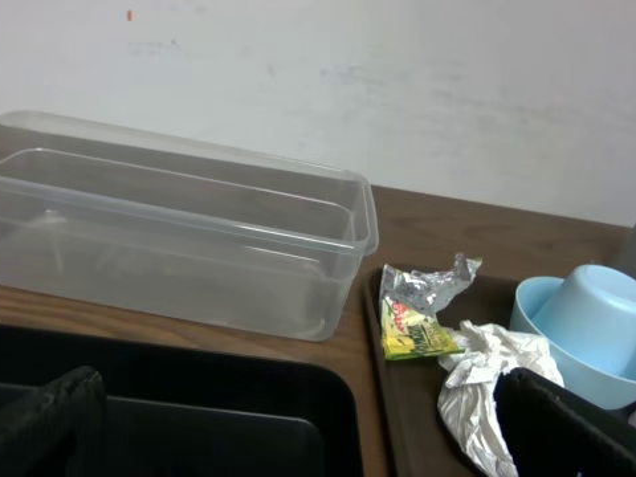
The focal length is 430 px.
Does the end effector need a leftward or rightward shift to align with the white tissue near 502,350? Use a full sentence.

Horizontally, the white tissue near 502,350 is offset from the gripper to the right.

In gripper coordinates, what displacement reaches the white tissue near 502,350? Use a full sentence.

The hand-frame displacement from the fingertips to the white tissue near 502,350 is 14.6 cm to the right, 13.5 cm down and 17.2 cm forward.

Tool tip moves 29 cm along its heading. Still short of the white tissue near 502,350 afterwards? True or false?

False

